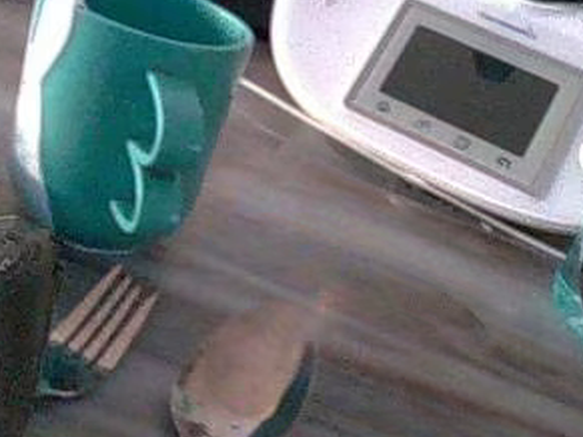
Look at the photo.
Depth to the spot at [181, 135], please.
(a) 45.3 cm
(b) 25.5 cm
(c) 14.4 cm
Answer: b
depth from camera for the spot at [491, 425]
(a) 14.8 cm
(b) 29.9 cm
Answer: b
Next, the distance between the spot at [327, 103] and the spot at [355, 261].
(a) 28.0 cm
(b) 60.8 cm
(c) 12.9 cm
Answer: c
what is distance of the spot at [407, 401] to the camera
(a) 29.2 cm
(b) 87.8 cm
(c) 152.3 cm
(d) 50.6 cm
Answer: a
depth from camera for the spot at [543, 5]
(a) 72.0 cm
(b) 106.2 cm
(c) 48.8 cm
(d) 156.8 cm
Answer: c
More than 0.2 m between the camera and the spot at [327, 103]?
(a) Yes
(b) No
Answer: a
